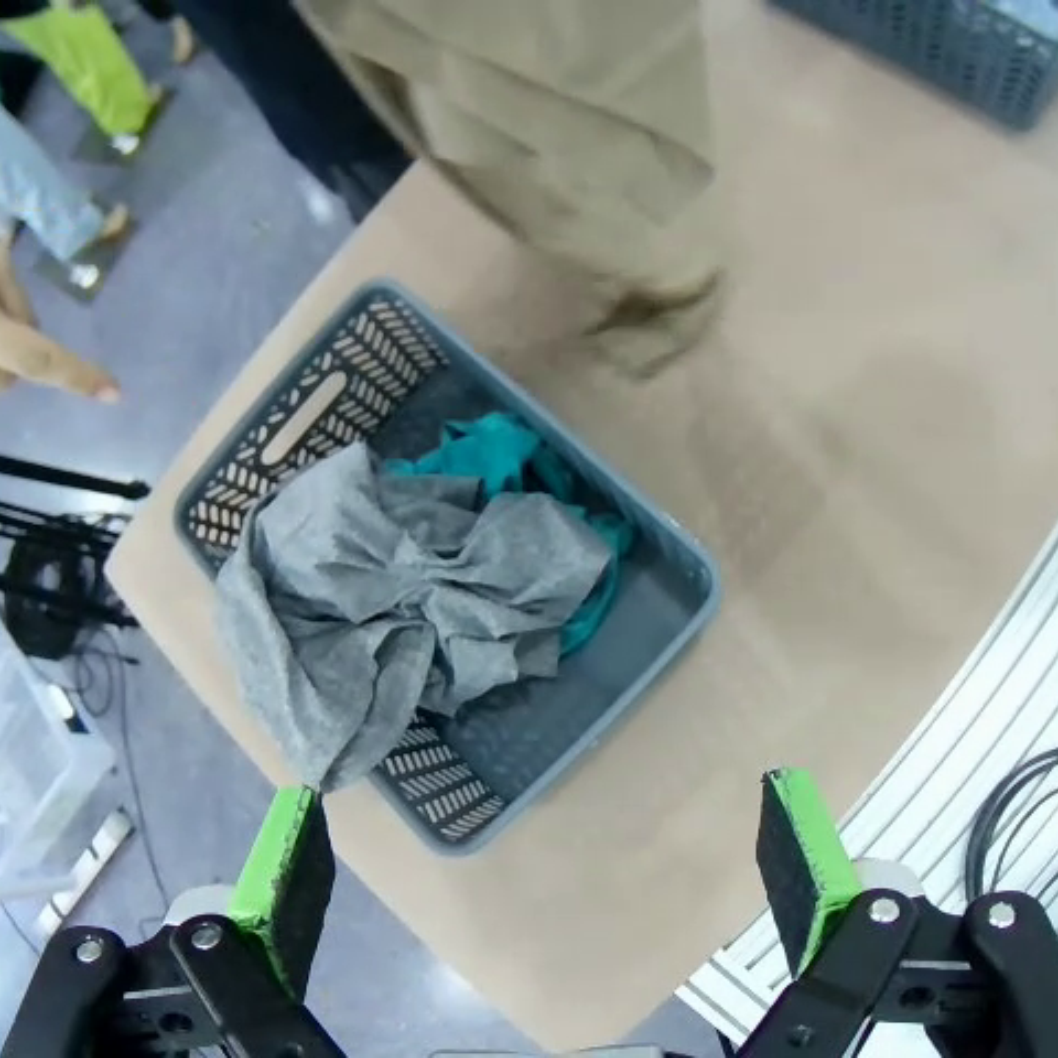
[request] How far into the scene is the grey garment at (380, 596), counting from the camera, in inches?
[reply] approximately 17.8 in
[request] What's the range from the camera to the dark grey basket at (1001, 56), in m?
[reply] approximately 0.441 m
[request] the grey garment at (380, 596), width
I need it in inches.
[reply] approximately 8.5 in
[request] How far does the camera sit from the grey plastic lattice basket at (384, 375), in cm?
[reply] approximately 57.4 cm
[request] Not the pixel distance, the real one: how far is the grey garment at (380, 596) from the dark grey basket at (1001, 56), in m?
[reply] approximately 0.593 m
